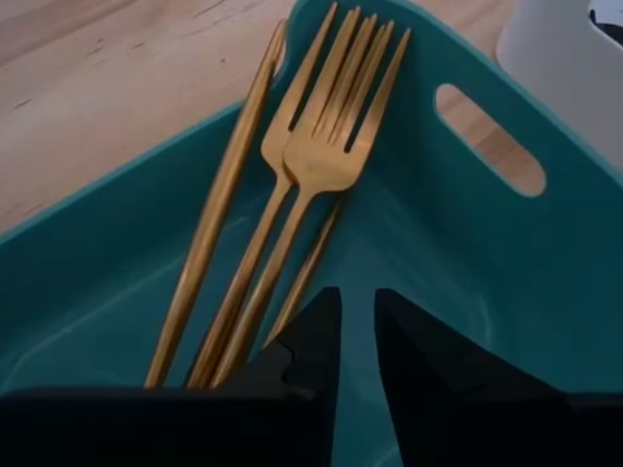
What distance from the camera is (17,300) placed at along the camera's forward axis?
5.48 inches

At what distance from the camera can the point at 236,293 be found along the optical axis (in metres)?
0.128

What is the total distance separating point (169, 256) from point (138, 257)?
11mm

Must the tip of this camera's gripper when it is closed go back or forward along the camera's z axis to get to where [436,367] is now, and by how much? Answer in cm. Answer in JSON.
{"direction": "back", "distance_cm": 4.5}

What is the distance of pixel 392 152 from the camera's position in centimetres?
16.9

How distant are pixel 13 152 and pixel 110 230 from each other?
8.5 cm

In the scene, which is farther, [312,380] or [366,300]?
[366,300]

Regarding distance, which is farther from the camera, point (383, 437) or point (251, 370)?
point (383, 437)

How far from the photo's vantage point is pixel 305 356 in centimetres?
6.8

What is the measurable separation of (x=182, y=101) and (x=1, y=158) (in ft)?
0.270

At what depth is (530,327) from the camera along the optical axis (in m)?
0.143

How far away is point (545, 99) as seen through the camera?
21.4 cm

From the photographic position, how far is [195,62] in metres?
0.214

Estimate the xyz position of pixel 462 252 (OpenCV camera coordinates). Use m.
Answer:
(0.059, 0.007, 0.161)

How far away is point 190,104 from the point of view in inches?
8.08

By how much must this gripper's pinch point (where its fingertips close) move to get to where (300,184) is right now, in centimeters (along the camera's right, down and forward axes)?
(-1.7, -3.6, 2.6)

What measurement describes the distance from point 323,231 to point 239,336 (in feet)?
0.203

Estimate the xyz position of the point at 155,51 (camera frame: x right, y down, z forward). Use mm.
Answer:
(-79, -92, 215)

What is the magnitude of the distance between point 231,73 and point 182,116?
1.36 inches

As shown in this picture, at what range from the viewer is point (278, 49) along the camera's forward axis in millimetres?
144

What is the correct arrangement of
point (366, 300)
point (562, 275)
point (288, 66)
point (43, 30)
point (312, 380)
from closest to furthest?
point (312, 380) → point (562, 275) → point (288, 66) → point (366, 300) → point (43, 30)

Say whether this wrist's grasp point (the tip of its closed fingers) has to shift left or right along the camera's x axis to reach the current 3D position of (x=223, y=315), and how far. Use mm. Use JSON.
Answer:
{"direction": "left", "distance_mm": 40}

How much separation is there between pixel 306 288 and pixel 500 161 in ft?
0.392

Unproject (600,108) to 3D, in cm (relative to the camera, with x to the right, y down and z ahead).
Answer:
(13.7, -5.9, 19.3)

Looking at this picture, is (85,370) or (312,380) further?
(85,370)

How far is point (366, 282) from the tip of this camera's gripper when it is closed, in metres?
0.063

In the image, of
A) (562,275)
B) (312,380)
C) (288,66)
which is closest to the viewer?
(312,380)
